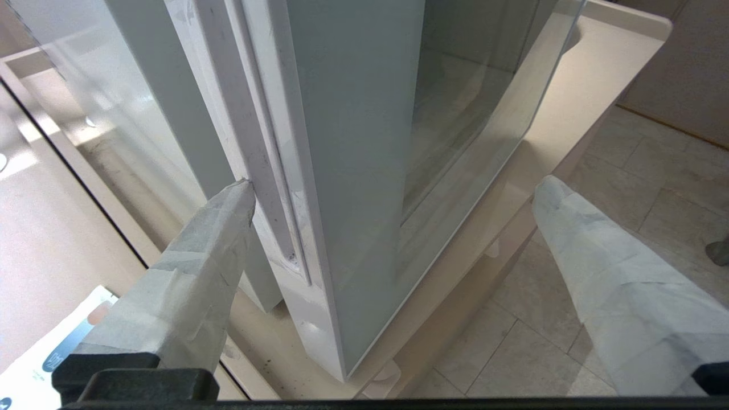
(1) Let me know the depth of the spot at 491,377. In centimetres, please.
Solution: About 115.3 cm.
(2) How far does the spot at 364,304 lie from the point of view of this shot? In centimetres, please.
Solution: It's roughly 23.9 cm from the lens.
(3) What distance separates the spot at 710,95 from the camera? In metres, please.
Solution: Somewhere near 1.638 m.
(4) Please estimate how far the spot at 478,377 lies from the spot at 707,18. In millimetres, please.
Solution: ~1714 mm
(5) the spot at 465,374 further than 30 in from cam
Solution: Yes
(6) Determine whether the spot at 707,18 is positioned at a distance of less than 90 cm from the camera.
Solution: No
